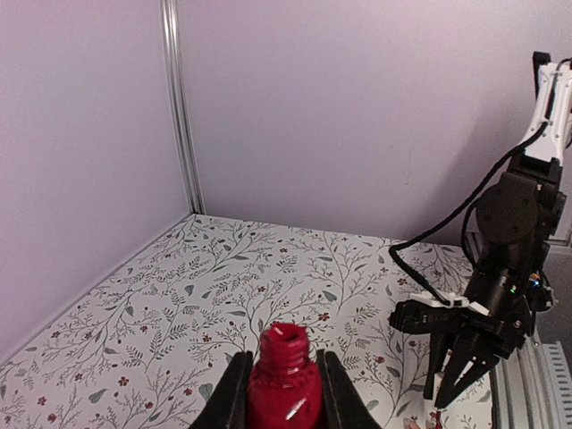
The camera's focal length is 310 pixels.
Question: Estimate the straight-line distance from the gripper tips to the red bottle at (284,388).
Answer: Roughly 2.9 centimetres.

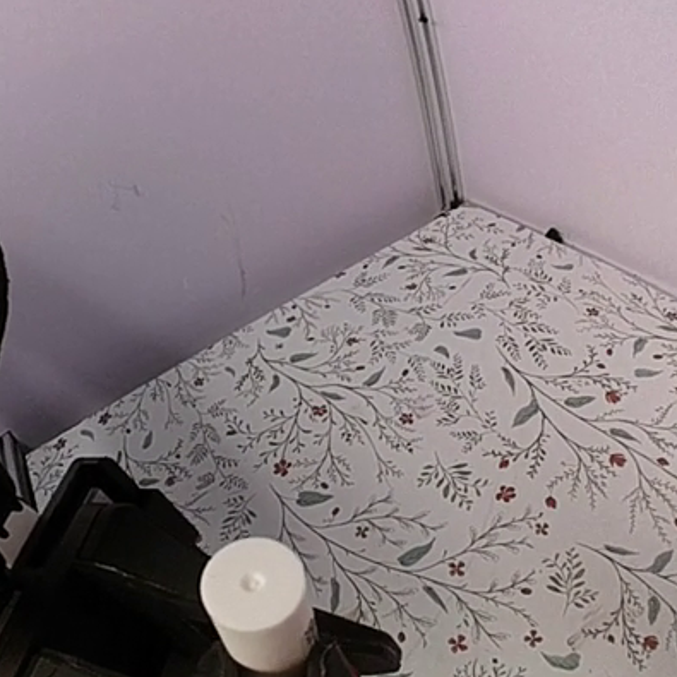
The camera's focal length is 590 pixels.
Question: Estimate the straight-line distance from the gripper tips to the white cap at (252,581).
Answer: Roughly 2.9 centimetres.

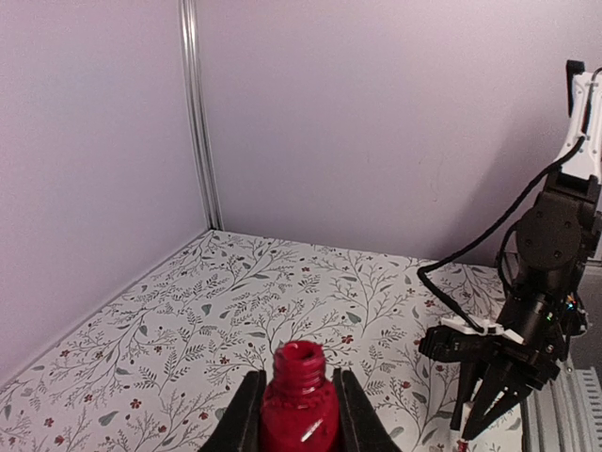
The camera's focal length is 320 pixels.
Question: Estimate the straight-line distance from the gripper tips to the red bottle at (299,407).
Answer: Roughly 3.0 centimetres.

